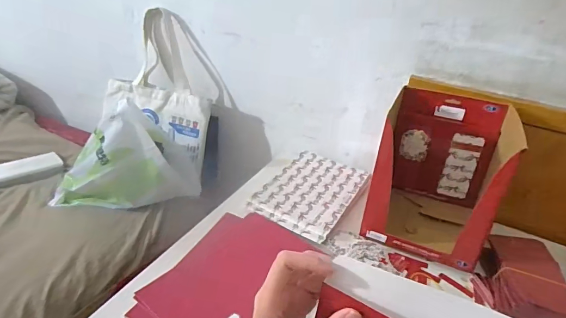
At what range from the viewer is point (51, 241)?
0.75 m

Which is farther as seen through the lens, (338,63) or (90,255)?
(338,63)

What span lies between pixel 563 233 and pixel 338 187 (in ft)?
1.57

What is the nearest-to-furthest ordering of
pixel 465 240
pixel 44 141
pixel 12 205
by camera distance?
pixel 465 240 < pixel 12 205 < pixel 44 141

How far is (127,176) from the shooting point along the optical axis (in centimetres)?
83.2

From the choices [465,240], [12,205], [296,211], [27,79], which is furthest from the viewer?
[27,79]

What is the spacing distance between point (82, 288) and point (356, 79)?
2.362 feet

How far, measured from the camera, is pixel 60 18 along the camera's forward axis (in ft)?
4.54

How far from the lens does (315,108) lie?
3.088 ft

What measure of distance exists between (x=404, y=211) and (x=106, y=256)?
61.8cm

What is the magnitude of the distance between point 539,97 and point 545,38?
4.45 inches

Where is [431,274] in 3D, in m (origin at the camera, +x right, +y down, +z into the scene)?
(0.259, 0.201, 0.638)

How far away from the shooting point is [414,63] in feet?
2.56

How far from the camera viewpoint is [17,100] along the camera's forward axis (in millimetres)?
1331

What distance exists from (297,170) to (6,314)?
1.964 feet

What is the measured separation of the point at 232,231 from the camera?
0.65m

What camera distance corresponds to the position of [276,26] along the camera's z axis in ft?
2.98

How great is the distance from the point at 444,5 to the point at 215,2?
559mm

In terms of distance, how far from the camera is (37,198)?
2.826 ft

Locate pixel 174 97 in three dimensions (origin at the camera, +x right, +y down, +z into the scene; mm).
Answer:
(-290, -164, 981)

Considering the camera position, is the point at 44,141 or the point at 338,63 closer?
the point at 338,63

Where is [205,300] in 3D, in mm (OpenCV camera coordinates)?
(-118, 215, 557)

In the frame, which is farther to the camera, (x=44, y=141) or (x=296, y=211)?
(x=44, y=141)
